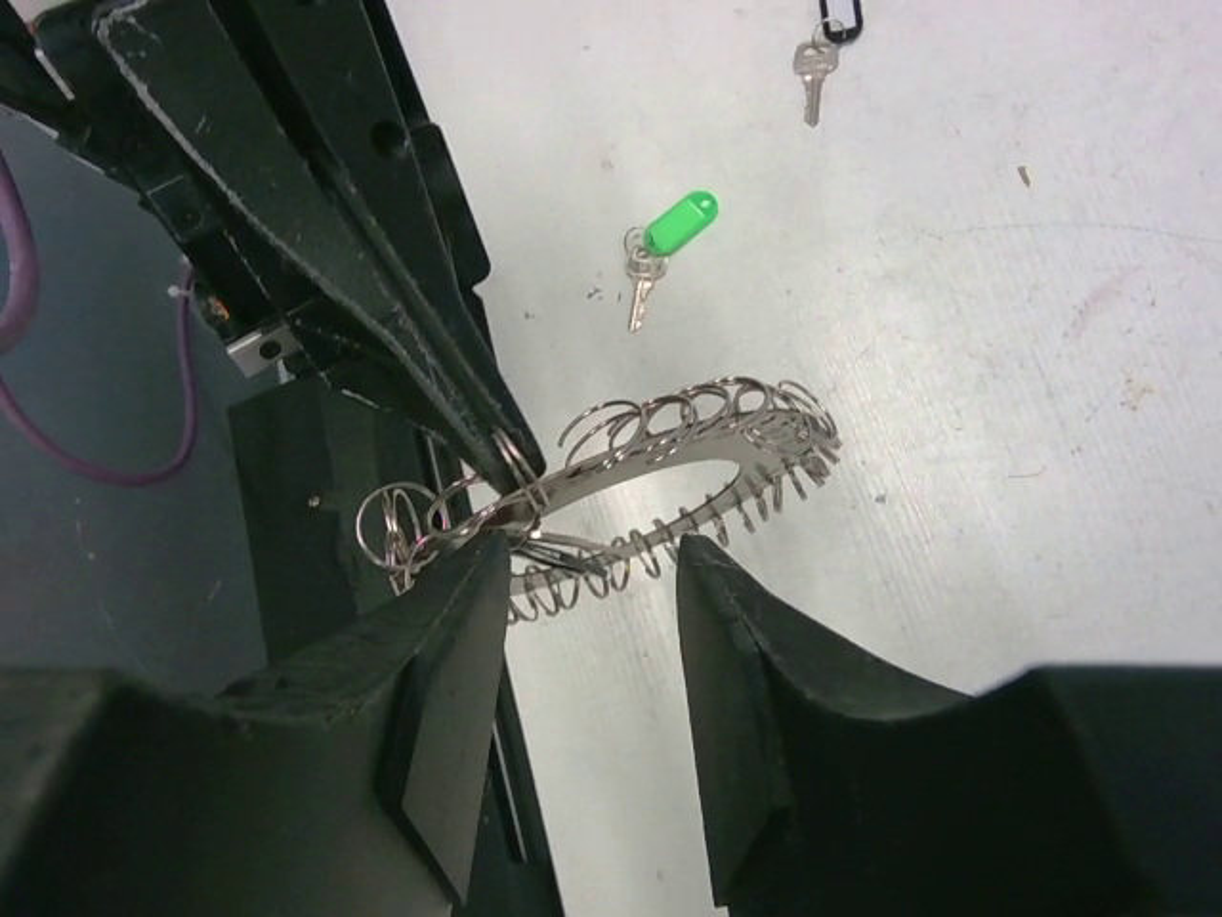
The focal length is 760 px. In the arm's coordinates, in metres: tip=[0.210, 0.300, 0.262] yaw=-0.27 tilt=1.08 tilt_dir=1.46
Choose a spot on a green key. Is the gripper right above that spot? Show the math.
Green key: pixel (694, 214)
Spot straight below the gripper: (742, 582)
Error right in the image ≈ -0.021 m
Error up in the image ≈ 0.210 m
Image right, in the arm's axes = (cos(yaw), sin(yaw)) = (cos(-0.27), sin(-0.27)) = (0.964, -0.267)
Image up, in the arm's axes = (-sin(yaw), cos(yaw)) = (0.267, 0.964)
Move = error right * image right + error up * image up = -0.021 * (0.964, -0.267) + 0.210 * (0.267, 0.964) = (0.036, 0.208) m
Goal = tip + move = (0.210, 0.300) + (0.036, 0.208) = (0.246, 0.508) m
Distance to move = sqrt(0.036^2 + 0.208^2) = 0.211 m
Lined up (within 0.02 m)? 0.211 >= 0.02, so no
